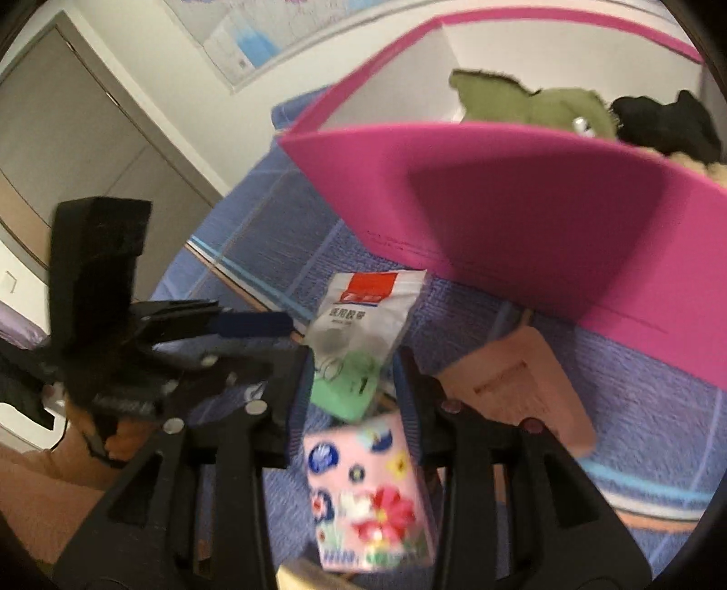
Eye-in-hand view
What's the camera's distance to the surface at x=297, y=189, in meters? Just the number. 0.314
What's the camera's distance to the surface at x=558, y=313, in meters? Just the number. 0.114
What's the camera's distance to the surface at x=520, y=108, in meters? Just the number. 0.130
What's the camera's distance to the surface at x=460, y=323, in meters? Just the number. 0.145
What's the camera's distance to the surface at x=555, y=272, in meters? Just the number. 0.091
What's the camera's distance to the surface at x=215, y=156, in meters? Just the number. 1.013
